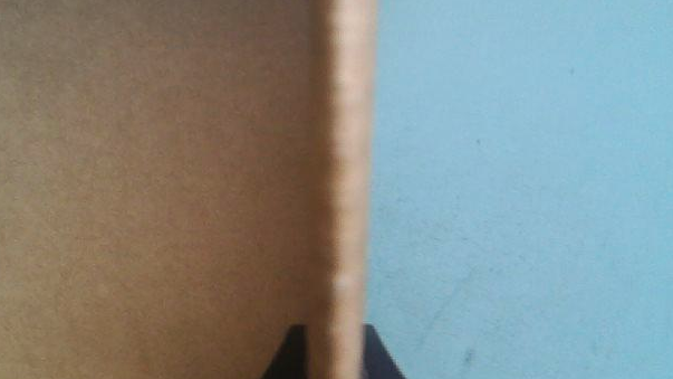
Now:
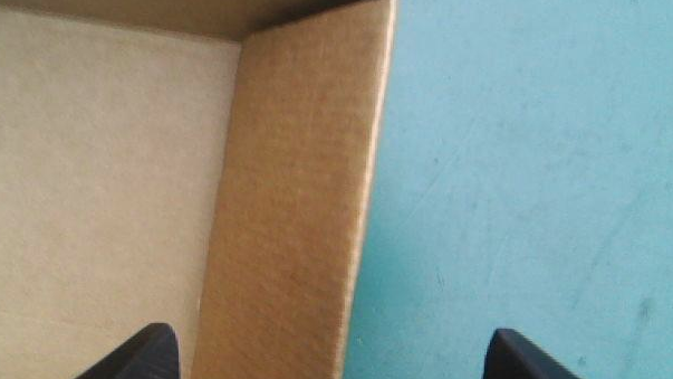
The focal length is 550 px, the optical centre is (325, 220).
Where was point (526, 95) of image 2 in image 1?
[400, 195]
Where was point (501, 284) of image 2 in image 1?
[369, 322]
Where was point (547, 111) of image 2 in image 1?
[413, 207]
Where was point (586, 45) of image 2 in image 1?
[444, 169]
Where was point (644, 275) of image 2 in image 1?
[470, 331]
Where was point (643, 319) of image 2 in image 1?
[467, 364]
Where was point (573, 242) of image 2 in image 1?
[422, 299]
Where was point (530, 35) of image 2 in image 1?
[408, 157]
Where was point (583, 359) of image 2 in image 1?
out of view
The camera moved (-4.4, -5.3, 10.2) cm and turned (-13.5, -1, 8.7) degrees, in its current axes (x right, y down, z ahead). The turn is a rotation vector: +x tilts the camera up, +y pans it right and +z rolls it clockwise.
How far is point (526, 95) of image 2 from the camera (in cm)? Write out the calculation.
Same point in image 1: (400, 195)
Lens distortion: small
Without the rotation = (400, 195) rotated by (13.5, 1, -8.7) degrees = (398, 49)
Parallax in x = 398 - 526 = -128 px
Pixels from centre = 398 - 325 = 73 px
Depth = (focal length · move right - pixels from centre · move ahead) / parallax = (550 · (-4.4) - 73 · 10.2) / (-128) = (-2420 - 744.6) / (-128) = -3164.6 / (-128) = 24.7 cm
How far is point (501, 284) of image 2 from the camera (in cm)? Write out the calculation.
Same point in image 1: (369, 322)
Lens distortion: small
Without the rotation = (369, 322) rotated by (13.5, 1, -8.7) degrees = (383, 183)
Parallax in x = 383 - 501 = -118 px
Pixels from centre = 383 - 325 = 58 px
Depth = (focal length · move right - pixels from centre · move ahead) / parallax = (550 · (-4.4) - 58 · 10.2) / (-118) = (-2420 - 591.6) / (-118) = -3011.6 / (-118) = 25.5 cm
